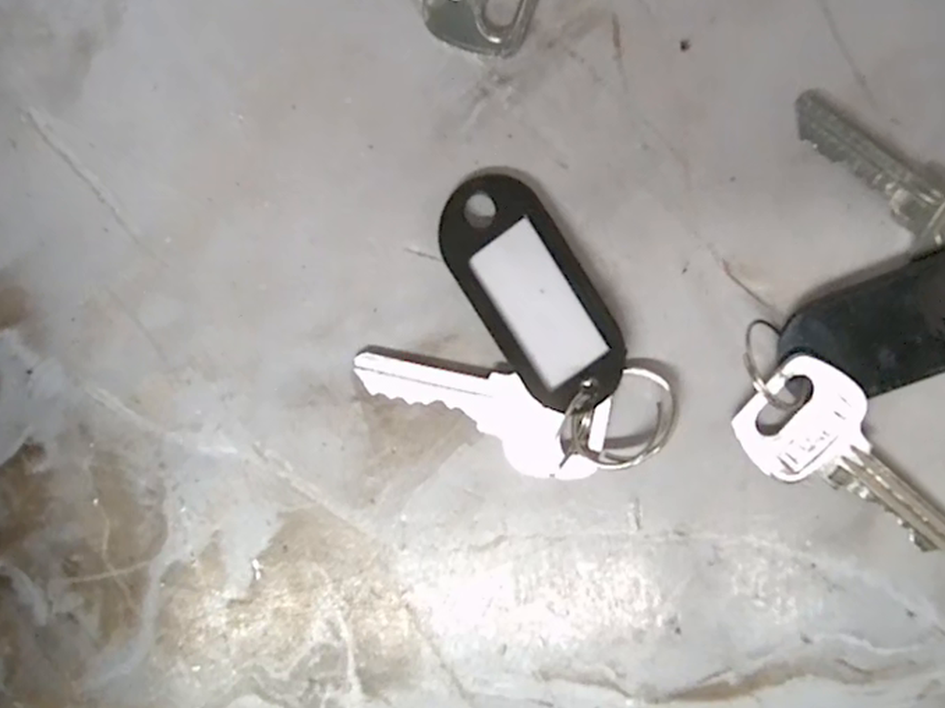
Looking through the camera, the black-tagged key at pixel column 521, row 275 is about 184 millimeters away.
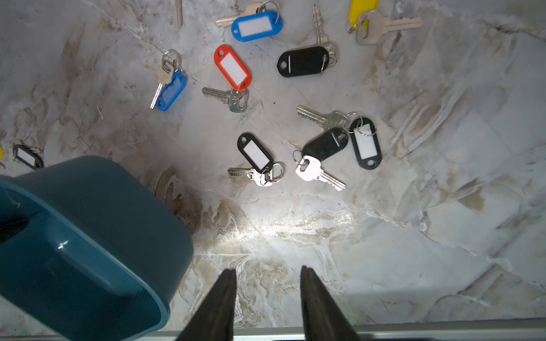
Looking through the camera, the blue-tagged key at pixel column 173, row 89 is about 212 millimeters away.
